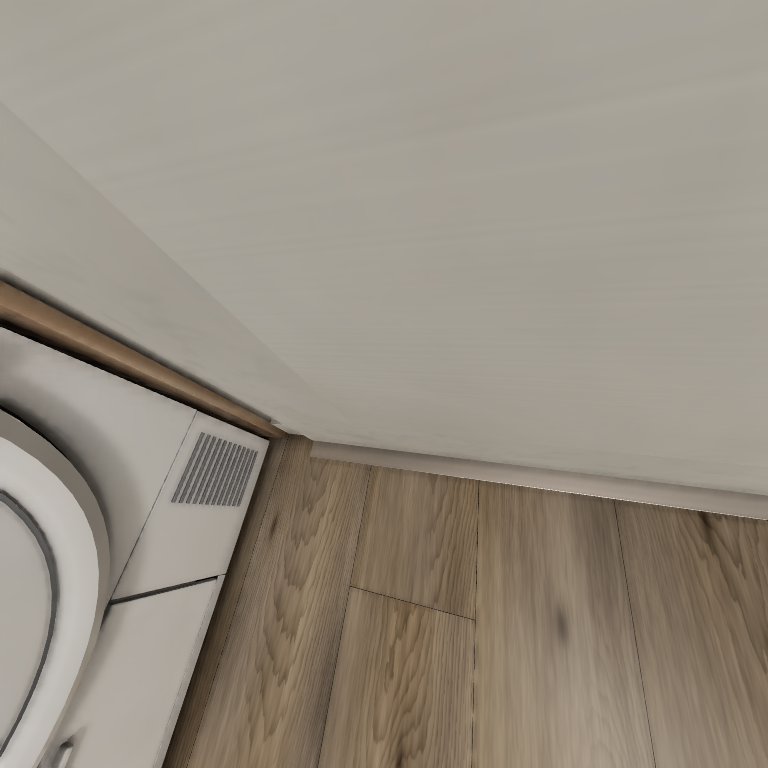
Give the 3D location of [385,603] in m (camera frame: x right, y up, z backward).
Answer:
(0.002, -0.336, -0.425)

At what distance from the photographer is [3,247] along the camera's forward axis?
0.156 meters

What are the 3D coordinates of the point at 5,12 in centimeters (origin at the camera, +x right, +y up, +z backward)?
(-9.4, 9.3, -6.9)

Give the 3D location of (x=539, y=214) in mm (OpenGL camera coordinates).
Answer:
(52, 56, -92)

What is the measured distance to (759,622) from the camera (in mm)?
334

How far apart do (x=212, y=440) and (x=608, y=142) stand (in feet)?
1.705

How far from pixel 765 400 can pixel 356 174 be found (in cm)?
26.5

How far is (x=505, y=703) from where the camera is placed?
0.352 meters

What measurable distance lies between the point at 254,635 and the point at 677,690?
56.7 cm

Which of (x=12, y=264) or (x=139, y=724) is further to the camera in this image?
(x=139, y=724)

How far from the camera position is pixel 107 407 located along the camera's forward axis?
1.018 feet

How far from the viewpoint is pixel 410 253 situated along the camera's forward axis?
0.375 feet

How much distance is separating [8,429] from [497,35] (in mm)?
376

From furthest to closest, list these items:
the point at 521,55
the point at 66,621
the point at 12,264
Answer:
1. the point at 66,621
2. the point at 12,264
3. the point at 521,55

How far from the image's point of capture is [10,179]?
0.114 meters

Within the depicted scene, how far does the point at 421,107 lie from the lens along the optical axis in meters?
0.073

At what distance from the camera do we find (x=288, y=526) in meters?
0.508

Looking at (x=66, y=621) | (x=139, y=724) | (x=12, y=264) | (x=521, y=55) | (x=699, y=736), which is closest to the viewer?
(x=521, y=55)

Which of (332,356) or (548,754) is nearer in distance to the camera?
(332,356)

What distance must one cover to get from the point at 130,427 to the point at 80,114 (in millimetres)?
350

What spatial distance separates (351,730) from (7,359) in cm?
57.9

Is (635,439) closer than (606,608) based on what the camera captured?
Yes

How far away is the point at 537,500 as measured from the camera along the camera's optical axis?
0.438m
